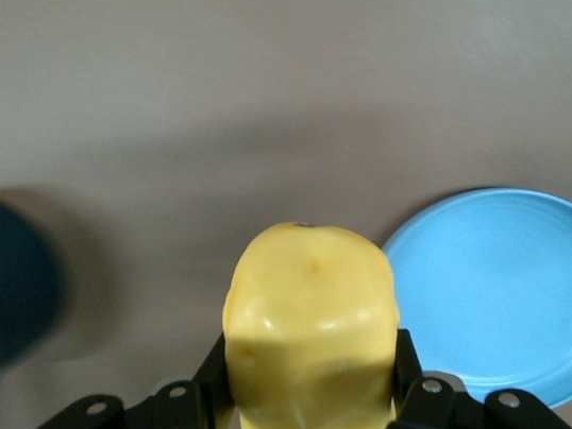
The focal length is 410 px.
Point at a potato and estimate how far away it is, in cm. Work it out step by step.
Location: (309, 335)
Opposite edges: (224, 337), (396, 337)
Size in the image = 396 - 224 = 172 px
Real size ≈ 5.6 cm
Distance from the camera = focal length · real size / size in the image = 410 · 5.6 / 172 = 13.3 cm
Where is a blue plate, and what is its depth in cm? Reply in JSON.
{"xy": [532, 292], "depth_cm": 31.9}
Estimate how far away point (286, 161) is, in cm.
31.8
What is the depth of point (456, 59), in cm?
28.5
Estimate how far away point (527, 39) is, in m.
0.277
